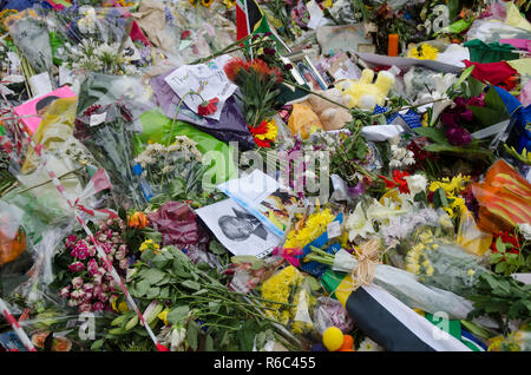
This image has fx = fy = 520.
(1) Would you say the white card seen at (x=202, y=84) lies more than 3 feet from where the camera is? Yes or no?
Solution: yes
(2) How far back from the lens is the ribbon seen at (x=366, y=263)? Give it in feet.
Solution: 4.5
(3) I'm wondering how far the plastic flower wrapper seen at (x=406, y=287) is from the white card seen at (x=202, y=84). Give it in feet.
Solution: 3.4
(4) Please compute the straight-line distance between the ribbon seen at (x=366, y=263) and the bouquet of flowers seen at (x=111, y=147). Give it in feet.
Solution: 2.9
